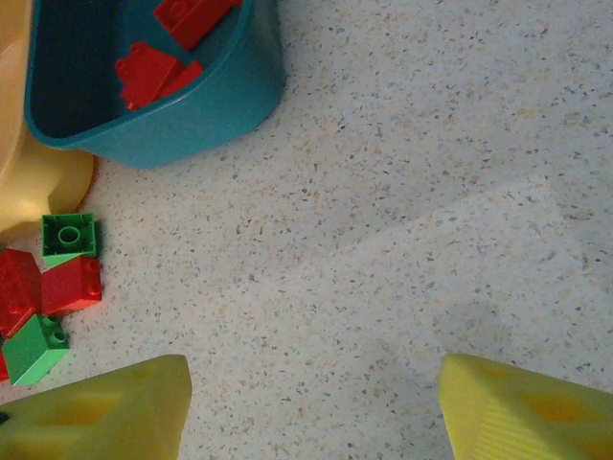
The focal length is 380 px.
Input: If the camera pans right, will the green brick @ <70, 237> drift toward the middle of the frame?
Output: no
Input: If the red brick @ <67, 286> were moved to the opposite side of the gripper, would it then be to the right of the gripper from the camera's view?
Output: yes
